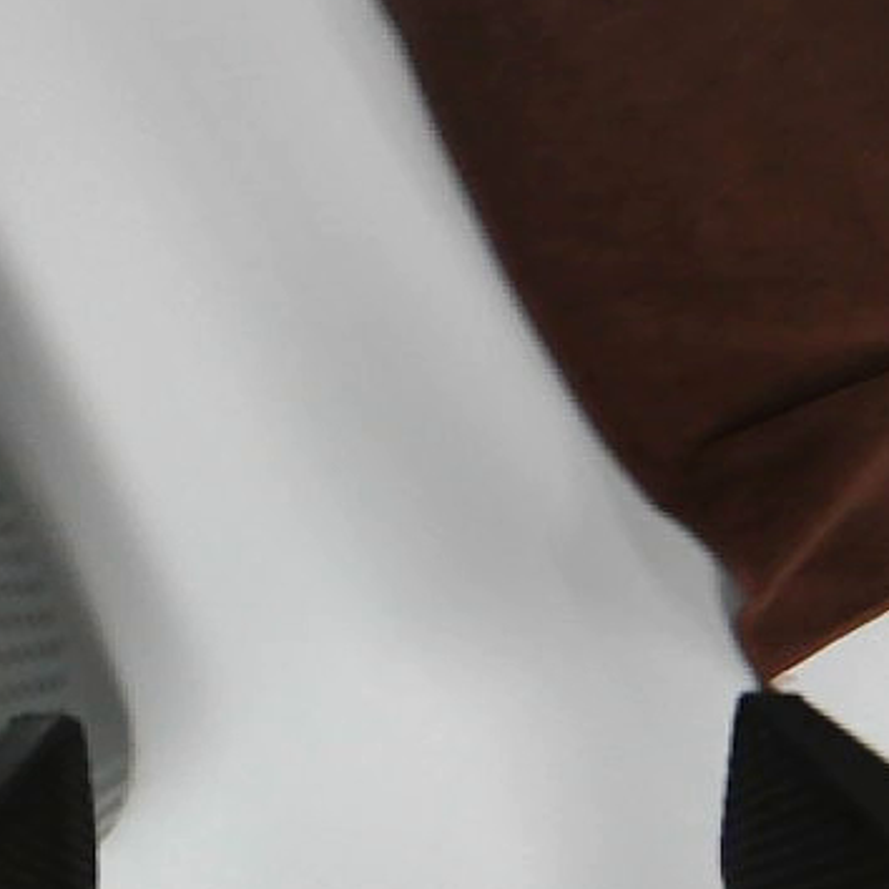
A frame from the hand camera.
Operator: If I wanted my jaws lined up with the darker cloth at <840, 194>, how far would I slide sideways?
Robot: 14.8 centimeters to the right
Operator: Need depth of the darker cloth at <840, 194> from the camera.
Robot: 40.3 centimeters
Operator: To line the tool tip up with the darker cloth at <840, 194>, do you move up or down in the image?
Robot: up
